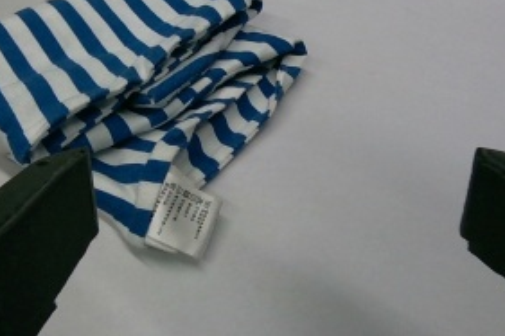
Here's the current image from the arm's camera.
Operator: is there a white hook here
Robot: Nope.
Operator: Give a pixel on the papery-looking label, and its distance along the optical axis in mm.
Robot: (184, 221), 146 mm
